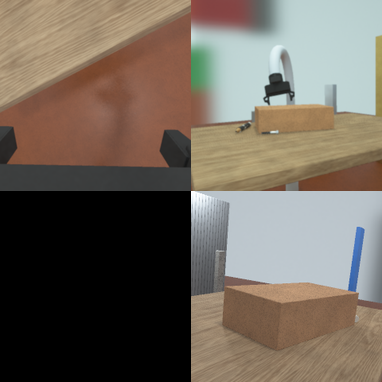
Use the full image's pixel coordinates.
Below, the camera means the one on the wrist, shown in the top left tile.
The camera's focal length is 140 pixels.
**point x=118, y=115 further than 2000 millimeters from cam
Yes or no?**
no

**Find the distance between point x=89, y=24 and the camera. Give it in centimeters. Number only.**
17

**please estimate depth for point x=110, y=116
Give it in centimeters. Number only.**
83

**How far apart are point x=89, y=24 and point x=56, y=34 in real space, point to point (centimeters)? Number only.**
4

